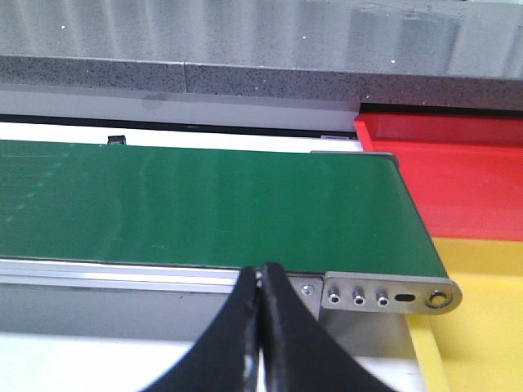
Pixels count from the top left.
### Does the yellow plastic tray at (482, 319) lie closer than 6.5 inches to the tips of the claw? Return a boolean.
false

### Does the glossy red plastic tray at (458, 171) lie left or right of the jaws?
right

### If I'm looking through this camera, how far away is the glossy red plastic tray at (458, 171) in inches?
about 18.7 inches

